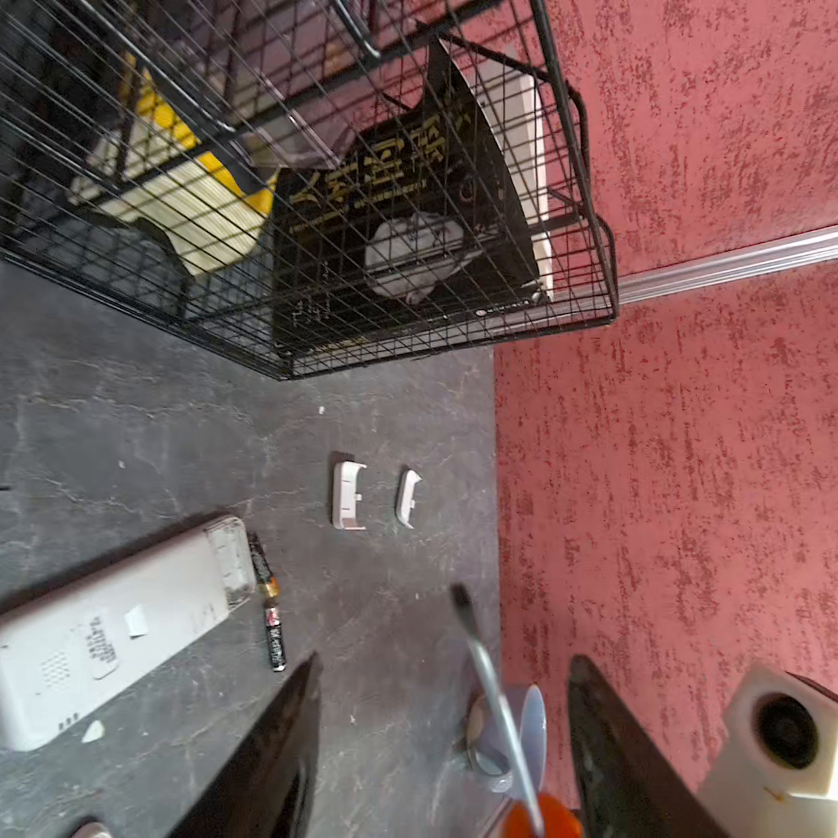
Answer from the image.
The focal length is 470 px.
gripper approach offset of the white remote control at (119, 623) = 4 inches
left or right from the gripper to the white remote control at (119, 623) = left
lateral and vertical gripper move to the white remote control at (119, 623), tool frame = 6 inches left, then 4 inches down
